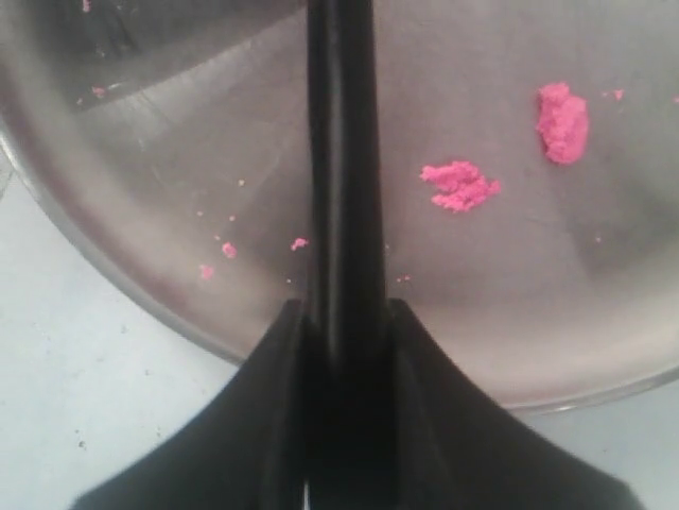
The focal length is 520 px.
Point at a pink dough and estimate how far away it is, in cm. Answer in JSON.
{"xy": [564, 119], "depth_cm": 14.0}
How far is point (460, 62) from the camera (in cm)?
14.1
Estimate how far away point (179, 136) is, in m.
0.140
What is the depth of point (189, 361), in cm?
14.2
